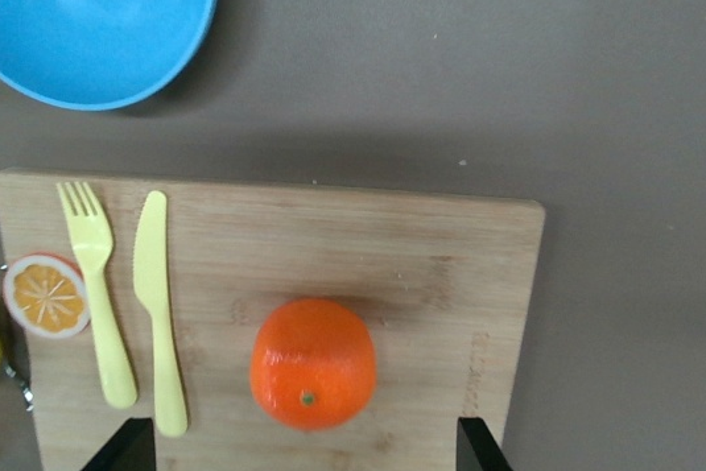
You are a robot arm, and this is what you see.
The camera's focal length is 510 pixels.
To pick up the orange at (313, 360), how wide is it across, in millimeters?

approx. 70 millimeters

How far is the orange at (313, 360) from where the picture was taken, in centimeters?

approx. 27.5 centimeters

